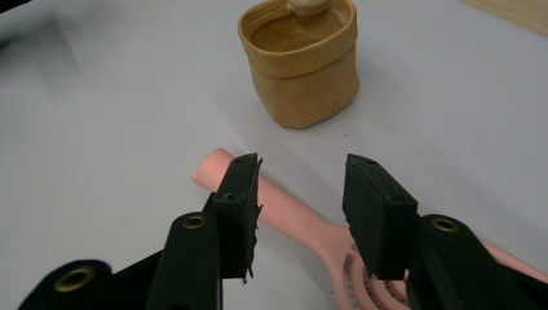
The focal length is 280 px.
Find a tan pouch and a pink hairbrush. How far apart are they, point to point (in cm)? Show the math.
Tan pouch: pixel (282, 54), depth ≈ 16.5 cm
Pink hairbrush: pixel (370, 293), depth ≈ 13.9 cm
Gap in the image plane ≈ 13.5 cm
Depth gap = 16.5 - 13.9 = 2.6 cm
Total distance = √(gap in the image plane² + depth gap²) = √(13.5² + 2.6²) = 13.7 cm
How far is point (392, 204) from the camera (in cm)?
6.9
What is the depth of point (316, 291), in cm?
16.8
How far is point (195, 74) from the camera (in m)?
0.281
